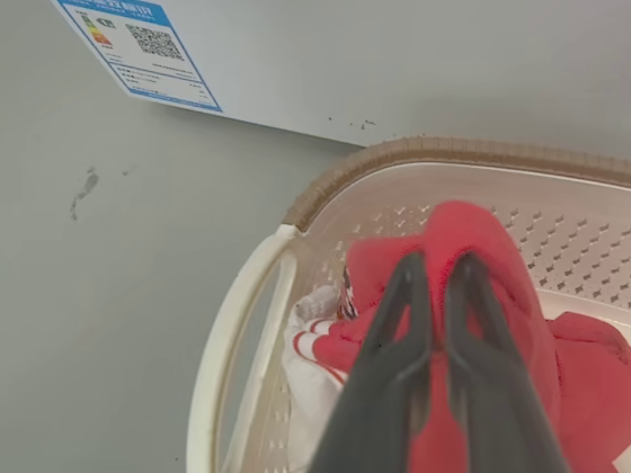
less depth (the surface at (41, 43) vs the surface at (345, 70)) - the surface at (345, 70)
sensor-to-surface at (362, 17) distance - 28 cm
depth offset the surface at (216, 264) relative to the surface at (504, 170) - 16 cm
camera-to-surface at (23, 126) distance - 50 cm
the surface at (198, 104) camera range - 43 cm
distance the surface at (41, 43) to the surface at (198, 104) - 18 cm
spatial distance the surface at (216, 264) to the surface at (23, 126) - 20 cm
